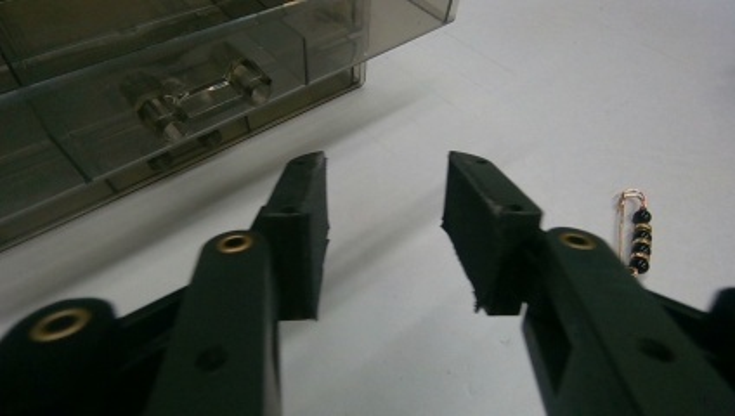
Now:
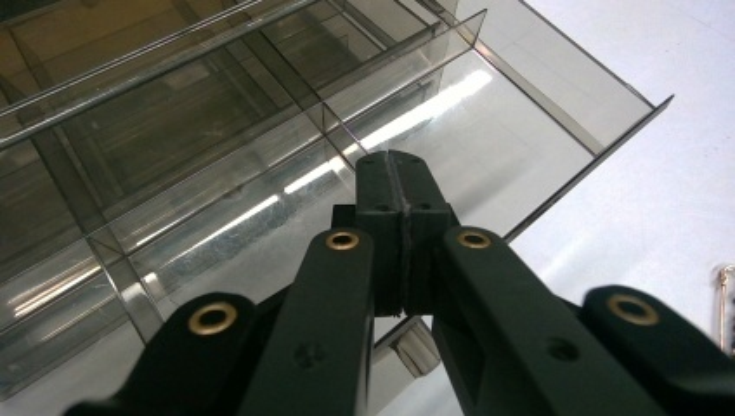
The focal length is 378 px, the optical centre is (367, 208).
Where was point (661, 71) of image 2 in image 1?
[569, 55]
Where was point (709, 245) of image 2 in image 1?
[611, 178]
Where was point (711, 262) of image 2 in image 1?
[613, 191]
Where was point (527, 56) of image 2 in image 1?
[454, 41]
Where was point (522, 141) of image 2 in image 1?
[446, 99]
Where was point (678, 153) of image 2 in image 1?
[584, 112]
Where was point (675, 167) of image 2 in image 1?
[581, 121]
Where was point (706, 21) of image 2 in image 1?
[606, 25]
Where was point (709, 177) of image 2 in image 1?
[611, 129]
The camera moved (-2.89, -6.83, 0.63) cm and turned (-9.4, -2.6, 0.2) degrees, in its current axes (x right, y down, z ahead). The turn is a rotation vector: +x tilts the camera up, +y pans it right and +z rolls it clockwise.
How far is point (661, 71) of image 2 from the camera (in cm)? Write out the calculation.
In image 1: (569, 55)
Lens distortion: small
With the camera's turn undone = (569, 55) rotated by (9.4, 2.6, -0.2) degrees = (610, -30)
Disparity in y = -30 - 71 = -101 px
Pixels from centre = -30 - 208 = -238 px
Depth = (focal length · move down - pixels from centre · move ahead) / disparity = (378 · (-6.83) - (-238) · 0.63) / (-101) = (-2581.74 - (-149.94)) / (-101) = -2431.8 / (-101) = 24.1 cm
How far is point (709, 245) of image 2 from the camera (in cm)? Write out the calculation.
In image 1: (611, 178)
Lens distortion: small
With the camera's turn undone = (611, 178) rotated by (9.4, 2.6, -0.2) degrees = (643, 111)
Disparity in y = 111 - 245 = -134 px
Pixels from centre = 111 - 208 = -97 px
Depth = (focal length · move down - pixels from centre · move ahead) / disparity = (378 · (-6.83) - (-97) · 0.63) / (-134) = (-2581.74 - (-61.11)) / (-134) = -2520.63 / (-134) = 18.8 cm
